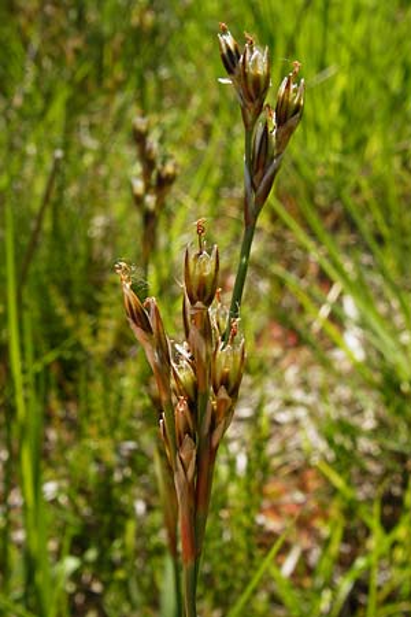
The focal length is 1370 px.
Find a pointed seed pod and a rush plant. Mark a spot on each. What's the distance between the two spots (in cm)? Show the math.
Pointed seed pod: pixel (288, 109), depth ≈ 12.3 cm
Rush plant: pixel (207, 320), depth ≈ 11.4 cm
Difference across the image ≈ 2.0 cm
Depth difference = 12.3 − 11.4 = 0.9 cm
Straight-line distance = √(difference across the image² + depth difference²) = √(2.0² + 0.9²) = 2.2 cm
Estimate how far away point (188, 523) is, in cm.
11.5
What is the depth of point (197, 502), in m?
0.12
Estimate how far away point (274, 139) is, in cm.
12.3
